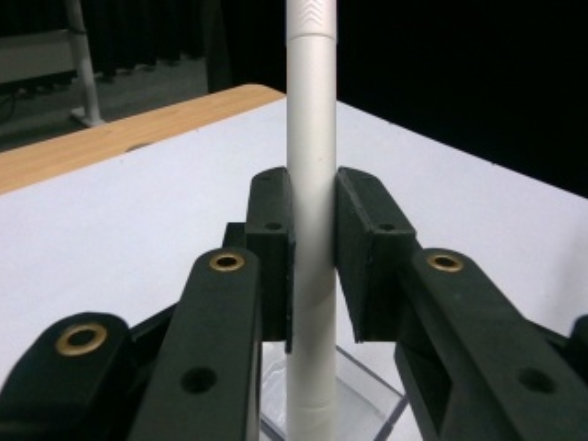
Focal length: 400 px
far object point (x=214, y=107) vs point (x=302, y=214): point (x=214, y=107)
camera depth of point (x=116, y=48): 2022 mm
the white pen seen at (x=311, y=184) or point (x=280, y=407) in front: the white pen seen at (x=311, y=184)
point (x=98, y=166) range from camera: 337 mm
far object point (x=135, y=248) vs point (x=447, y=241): point (x=447, y=241)
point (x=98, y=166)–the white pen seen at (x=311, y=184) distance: 301 mm
